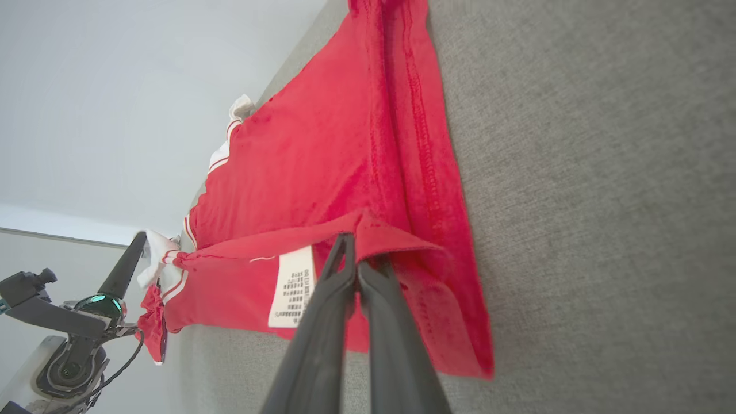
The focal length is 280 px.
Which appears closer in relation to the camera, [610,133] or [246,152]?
[610,133]

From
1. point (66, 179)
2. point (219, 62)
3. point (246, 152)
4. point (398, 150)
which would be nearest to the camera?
point (398, 150)

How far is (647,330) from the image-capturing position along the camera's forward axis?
8.3 cm

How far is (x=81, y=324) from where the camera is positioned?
0.984 feet

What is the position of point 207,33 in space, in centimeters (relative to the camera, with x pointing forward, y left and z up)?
(47.7, 28.3, 34.1)

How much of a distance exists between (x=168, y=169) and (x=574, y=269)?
0.941m

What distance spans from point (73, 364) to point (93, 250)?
3.410ft

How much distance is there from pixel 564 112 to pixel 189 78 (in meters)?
0.665

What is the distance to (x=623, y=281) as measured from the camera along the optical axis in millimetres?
89

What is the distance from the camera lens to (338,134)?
0.221m

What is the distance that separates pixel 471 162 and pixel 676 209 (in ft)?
0.246

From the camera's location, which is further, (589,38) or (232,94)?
(232,94)

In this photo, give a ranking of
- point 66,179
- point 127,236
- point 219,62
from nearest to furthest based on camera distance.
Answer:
1. point 219,62
2. point 66,179
3. point 127,236

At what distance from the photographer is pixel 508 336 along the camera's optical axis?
0.366 ft

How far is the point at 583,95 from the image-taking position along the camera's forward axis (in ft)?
0.347

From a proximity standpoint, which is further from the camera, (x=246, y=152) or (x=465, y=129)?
(x=246, y=152)

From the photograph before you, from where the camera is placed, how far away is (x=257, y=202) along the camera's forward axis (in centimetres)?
30.0

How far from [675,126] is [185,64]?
68.4cm

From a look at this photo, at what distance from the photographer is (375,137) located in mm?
170

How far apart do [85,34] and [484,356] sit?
2.475ft

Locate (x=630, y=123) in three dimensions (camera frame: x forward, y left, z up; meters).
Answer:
(0.094, -0.092, 0.036)

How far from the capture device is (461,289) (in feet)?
0.415

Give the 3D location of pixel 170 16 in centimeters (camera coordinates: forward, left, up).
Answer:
(44.7, 33.2, 35.2)
